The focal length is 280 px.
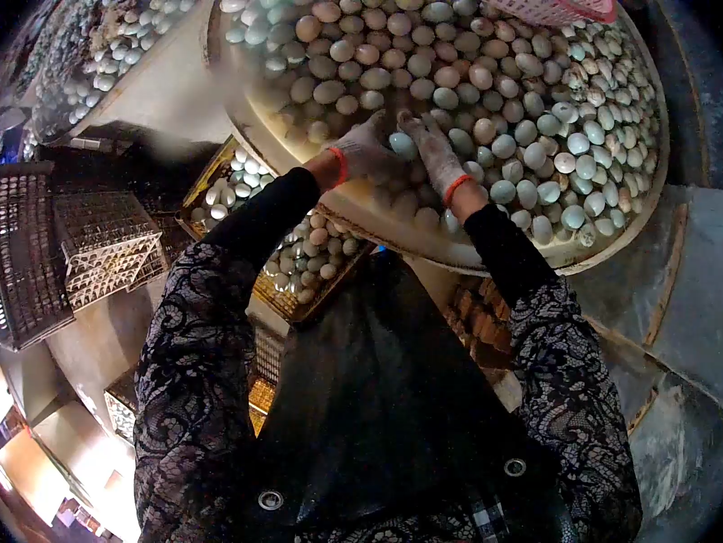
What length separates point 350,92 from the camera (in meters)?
0.385

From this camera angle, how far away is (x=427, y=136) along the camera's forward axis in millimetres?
355

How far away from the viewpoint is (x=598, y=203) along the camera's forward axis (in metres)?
0.363

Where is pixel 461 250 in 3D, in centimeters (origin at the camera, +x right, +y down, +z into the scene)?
(15.0, -3.3, 39.8)

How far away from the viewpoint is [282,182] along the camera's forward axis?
27.7 cm

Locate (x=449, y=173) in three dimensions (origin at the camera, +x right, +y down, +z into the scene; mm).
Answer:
(121, -135, 350)

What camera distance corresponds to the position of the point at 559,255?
1.290 feet

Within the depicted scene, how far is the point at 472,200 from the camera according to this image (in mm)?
353

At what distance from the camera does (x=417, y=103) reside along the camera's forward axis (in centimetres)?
38.9

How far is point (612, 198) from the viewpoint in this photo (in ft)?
1.155

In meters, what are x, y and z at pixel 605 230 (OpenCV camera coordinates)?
(0.464, -0.083, 0.369)

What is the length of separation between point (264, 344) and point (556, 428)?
138.4 centimetres

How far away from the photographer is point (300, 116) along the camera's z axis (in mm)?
389
